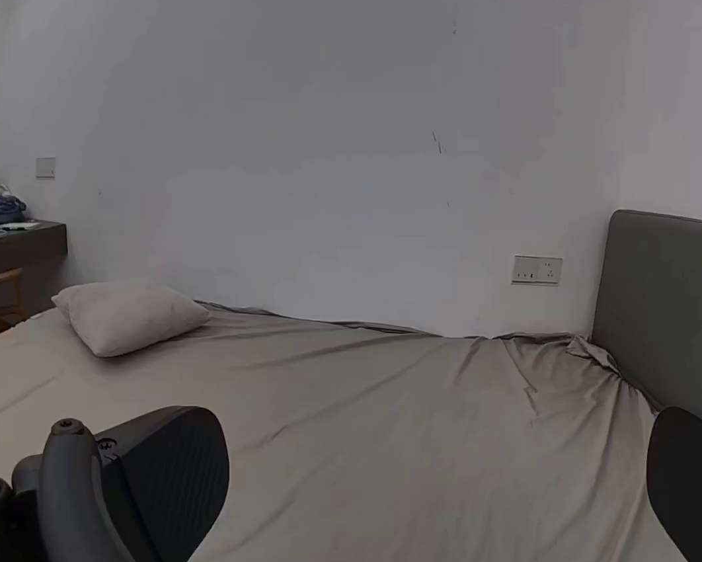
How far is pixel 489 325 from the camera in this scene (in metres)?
1.259

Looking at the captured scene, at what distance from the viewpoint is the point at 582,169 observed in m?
1.059

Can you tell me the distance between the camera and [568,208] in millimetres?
1103

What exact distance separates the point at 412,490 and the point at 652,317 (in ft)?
2.547

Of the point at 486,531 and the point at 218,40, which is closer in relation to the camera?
the point at 486,531

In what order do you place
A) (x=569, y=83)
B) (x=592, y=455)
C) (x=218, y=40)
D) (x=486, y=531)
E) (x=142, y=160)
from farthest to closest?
(x=142, y=160) → (x=218, y=40) → (x=569, y=83) → (x=592, y=455) → (x=486, y=531)

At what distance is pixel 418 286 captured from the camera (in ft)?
4.141

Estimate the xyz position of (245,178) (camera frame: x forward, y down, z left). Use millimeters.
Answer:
(1263, -343, 377)

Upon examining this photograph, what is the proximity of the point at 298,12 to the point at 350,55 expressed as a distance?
263mm

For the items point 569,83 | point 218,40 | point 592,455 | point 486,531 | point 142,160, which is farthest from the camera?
point 142,160

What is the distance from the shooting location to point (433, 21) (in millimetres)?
1019

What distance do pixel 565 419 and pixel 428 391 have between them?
348 mm

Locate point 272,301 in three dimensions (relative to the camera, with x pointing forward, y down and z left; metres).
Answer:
(1.364, 0.078, 0.288)

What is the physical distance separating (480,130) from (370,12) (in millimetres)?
559

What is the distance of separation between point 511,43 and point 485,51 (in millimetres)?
100

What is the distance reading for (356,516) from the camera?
0.541 m

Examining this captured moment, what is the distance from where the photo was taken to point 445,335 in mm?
1292

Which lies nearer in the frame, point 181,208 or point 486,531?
point 486,531

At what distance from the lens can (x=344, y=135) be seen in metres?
1.171

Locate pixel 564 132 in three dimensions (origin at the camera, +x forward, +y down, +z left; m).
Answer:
(1.038, -0.491, -0.696)

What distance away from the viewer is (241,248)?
1332 mm

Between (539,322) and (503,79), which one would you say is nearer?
(503,79)

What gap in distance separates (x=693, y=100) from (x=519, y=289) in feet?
2.766
